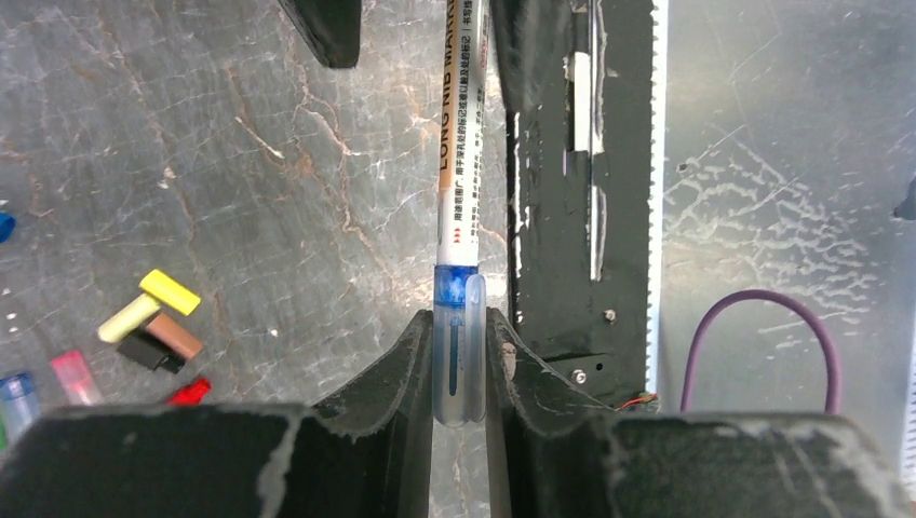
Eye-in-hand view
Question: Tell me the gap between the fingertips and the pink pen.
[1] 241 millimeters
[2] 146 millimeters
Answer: [1] 241 millimeters

